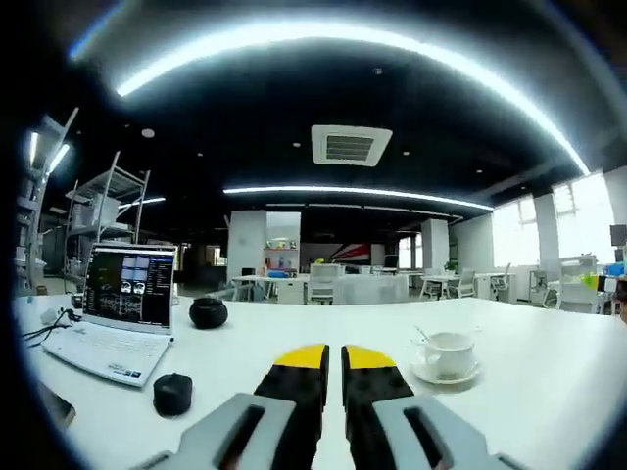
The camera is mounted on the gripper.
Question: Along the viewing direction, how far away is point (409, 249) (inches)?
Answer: Around 218.7 inches.

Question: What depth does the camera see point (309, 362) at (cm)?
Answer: Around 8.8 centimetres.

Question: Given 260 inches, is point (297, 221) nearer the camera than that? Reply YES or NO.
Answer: YES

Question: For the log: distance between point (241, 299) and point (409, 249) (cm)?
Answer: ~450.1 centimetres

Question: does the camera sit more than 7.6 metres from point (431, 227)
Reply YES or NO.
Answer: NO

